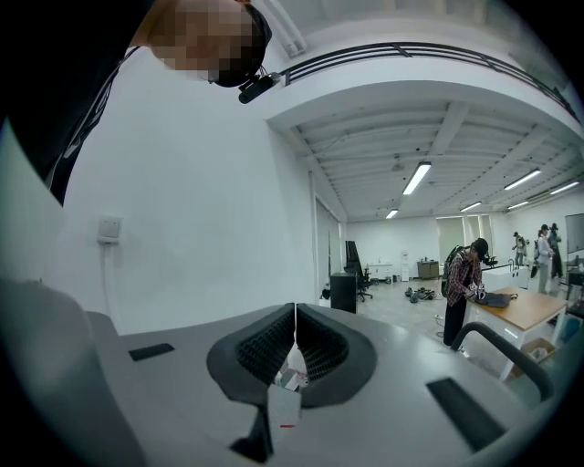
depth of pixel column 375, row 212 15 ft
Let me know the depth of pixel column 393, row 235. 15 ft
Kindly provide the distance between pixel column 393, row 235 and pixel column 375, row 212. 4 ft
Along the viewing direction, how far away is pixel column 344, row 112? 4 ft
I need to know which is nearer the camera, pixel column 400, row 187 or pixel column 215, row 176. pixel column 215, row 176
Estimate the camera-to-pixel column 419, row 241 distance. 14 ft
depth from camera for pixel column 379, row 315 8 ft
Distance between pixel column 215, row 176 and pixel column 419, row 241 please 21 ft
